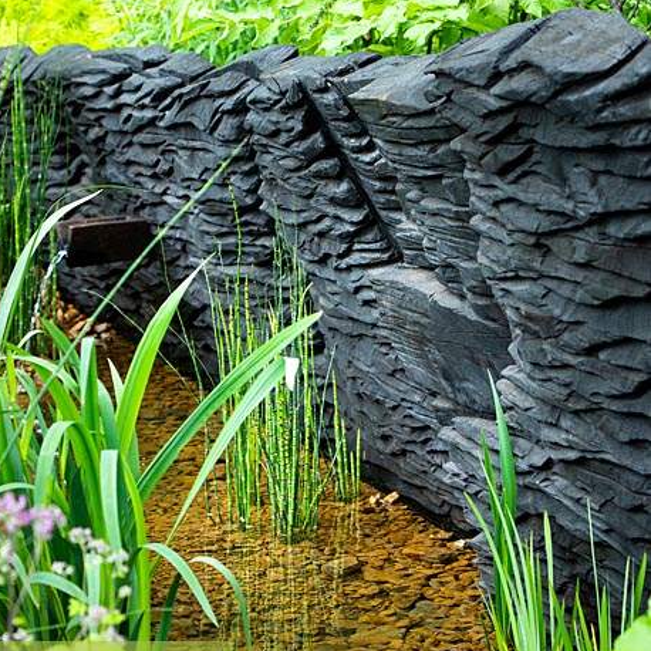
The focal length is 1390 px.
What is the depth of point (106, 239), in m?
4.29
